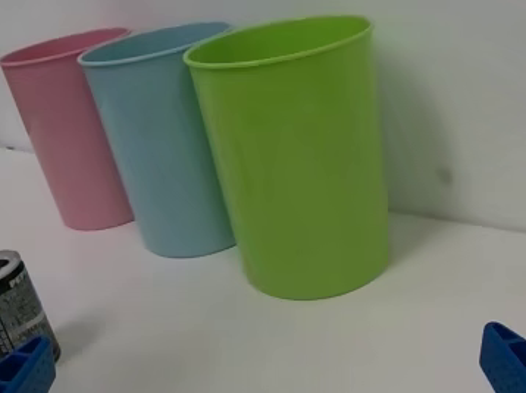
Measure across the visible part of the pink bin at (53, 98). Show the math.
Actual size ≈ 24.9 cm
Edge pixels: (63, 38), (66, 225)
Size in the image = √((66 - 63)² + (225 - 38)²) = 187 px
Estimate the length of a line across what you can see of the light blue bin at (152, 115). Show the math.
Actual size ≈ 25.7 cm
Edge pixels: (154, 30), (159, 253)
Size in the image = √((159 - 154)² + (253 - 30)²) = 223 px
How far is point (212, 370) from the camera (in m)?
0.460
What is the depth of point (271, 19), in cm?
62.1
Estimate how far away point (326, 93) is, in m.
0.437
